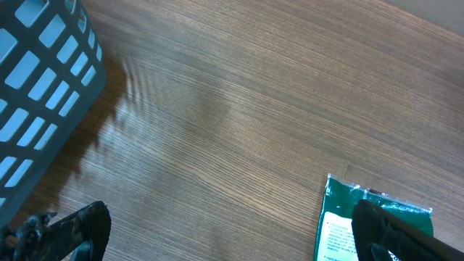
What advance is still needed to bring the fingertips level with the green packet?
A) 19.9 cm
B) 10.4 cm
C) 38.3 cm
B
What is the fingertip distance to the basket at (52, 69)?
A) 18.8 cm
B) 10.0 cm
C) 2.9 cm
D) 5.4 cm
A
What's the gripper-frame vertical offset between the gripper's line and the green packet?
A) 15.6 cm down
B) 15.6 cm up
A
How far should the hand move laterally to line up with the green packet?
A) 11.3 cm right
B) 11.3 cm left
A
